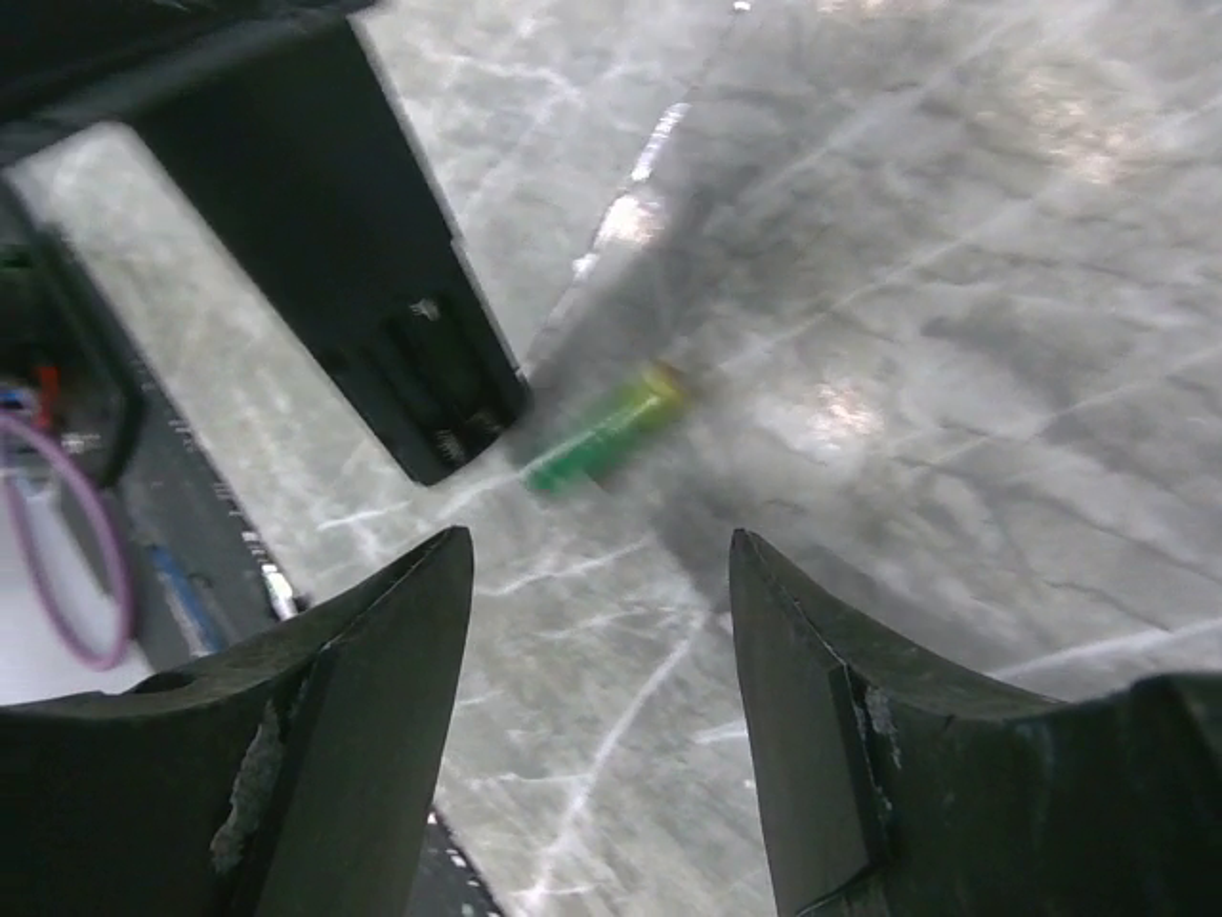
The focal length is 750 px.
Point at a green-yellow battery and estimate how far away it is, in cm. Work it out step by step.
Location: (646, 402)
Endpoints: (590, 412), (625, 456)
Span in the image = √((625 − 590)² + (456 − 412)²) = 56 px
Real span ≈ 1.4 cm
Depth = focal length × real span ÷ span in the image = 750 × 1.4 ÷ 56 = 18.8 cm
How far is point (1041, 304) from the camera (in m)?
0.128
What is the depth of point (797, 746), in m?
0.089
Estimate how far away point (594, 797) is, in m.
0.203
